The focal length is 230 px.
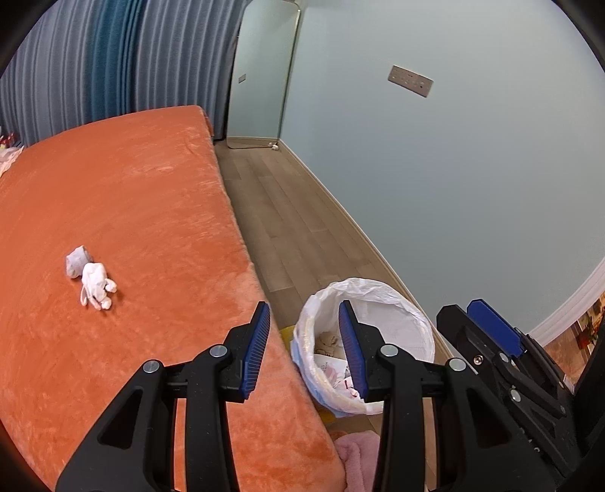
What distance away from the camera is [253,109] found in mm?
1739

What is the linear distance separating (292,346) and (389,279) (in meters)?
0.924

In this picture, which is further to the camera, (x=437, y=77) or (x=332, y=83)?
(x=332, y=83)

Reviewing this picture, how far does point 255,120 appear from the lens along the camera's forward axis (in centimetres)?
182.5

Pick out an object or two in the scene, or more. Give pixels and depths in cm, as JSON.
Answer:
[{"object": "lined bin", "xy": [401, 303], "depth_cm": 42.3}, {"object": "orange bed cover", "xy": [144, 212], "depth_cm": 46.1}]

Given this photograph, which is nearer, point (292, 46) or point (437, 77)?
point (437, 77)

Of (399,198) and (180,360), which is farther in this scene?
(399,198)

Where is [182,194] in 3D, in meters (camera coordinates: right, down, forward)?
(-0.311, -0.131, 0.532)

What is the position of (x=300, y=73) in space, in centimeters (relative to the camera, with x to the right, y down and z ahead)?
(-2.1, -137.6, 149.9)

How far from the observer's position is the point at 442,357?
847mm

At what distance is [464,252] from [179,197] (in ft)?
3.312

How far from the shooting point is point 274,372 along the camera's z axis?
0.311m

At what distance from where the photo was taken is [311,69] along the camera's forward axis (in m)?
1.363

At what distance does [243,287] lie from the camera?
1.340 feet

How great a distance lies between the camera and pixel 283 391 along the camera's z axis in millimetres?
293

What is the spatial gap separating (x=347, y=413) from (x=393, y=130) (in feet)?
3.657

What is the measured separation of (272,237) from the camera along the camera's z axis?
1193mm

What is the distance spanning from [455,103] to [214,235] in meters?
0.974
